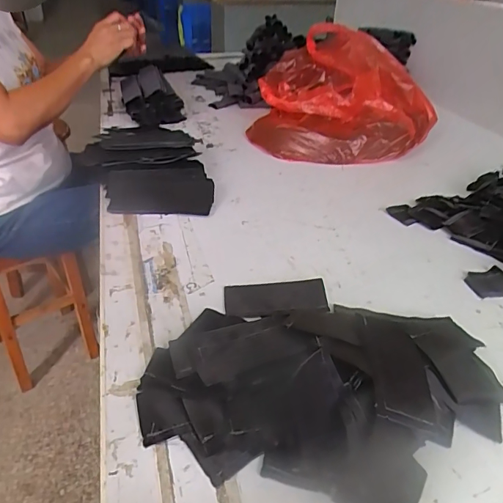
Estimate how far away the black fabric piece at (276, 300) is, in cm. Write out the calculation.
Opposite edges: (224, 303), (325, 294)
Physical size: about 11.7 cm
Apparent size = sqrt((325 - 224)^2 + (303 - 294)^2) = 101 px
Focal length: about 440 px
Depth = focal length * physical size / apparent size = 440 * 11.7 / 101 = 51.0 cm
